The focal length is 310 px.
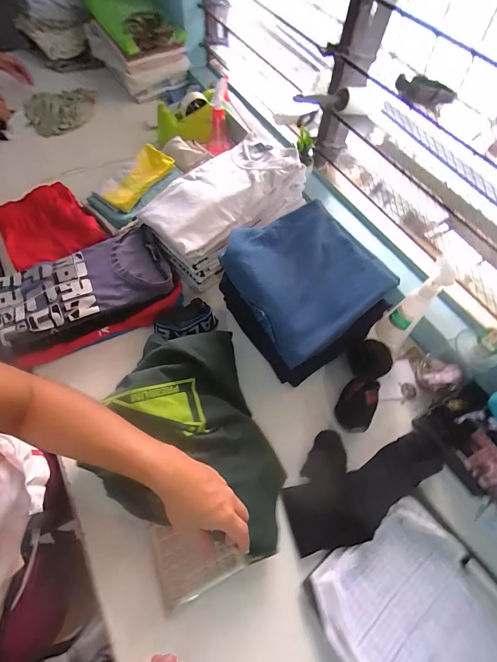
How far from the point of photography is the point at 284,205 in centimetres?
70.7

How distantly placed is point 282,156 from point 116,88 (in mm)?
771

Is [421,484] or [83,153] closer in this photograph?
[421,484]

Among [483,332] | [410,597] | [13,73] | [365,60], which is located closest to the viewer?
[410,597]

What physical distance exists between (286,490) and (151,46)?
3.977 ft

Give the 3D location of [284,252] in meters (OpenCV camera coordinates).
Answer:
(0.064, -0.139, 0.554)

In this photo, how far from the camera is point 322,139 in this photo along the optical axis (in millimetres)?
745

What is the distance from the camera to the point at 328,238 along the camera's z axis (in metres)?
0.56

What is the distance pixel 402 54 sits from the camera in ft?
2.67

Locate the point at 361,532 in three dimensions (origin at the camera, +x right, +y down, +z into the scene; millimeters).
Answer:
(172, 307, 479)

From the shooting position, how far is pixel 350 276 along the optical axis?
54.1 cm

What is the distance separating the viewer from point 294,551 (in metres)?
0.47

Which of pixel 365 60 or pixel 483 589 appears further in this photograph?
pixel 365 60

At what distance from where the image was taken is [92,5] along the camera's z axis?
92.6cm

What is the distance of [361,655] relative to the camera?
408 mm

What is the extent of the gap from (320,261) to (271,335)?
156mm

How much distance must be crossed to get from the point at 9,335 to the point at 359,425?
2.051 ft

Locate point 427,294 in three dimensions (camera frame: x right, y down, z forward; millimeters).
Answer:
(282, -57, 495)

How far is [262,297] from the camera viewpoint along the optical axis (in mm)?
542

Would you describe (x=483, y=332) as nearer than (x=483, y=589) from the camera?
No

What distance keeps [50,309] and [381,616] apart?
708mm

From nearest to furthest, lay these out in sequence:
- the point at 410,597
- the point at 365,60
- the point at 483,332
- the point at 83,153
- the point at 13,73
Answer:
the point at 410,597 < the point at 483,332 < the point at 365,60 < the point at 83,153 < the point at 13,73

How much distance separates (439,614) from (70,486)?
58.0 cm
